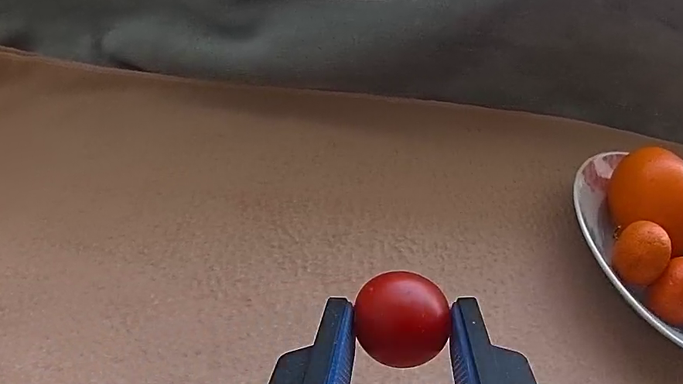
<question>Is the small red tomato small enough across to fit a 2 inches opening?</question>
<answer>yes</answer>
<question>Say the depth of the plate. No need to be exact. Write numbers in words.</question>
<answer>twelve inches</answer>
<question>What's the depth to the small red tomato? No need to be exact. Write numbers in words.</question>
<answer>four inches</answer>
<question>Please give distance of the plate at pixel 594,176 from the grey blanket-covered backrest at pixel 568,5. No need to be exact. Write numbers in words.</question>
<answer>five inches</answer>
<question>What is the distance between the peach cloth at pixel 70,249 and the small red tomato at pixel 401,309, measured point to point? No need to be exact. Write numbers in words.</question>
<answer>seven inches</answer>
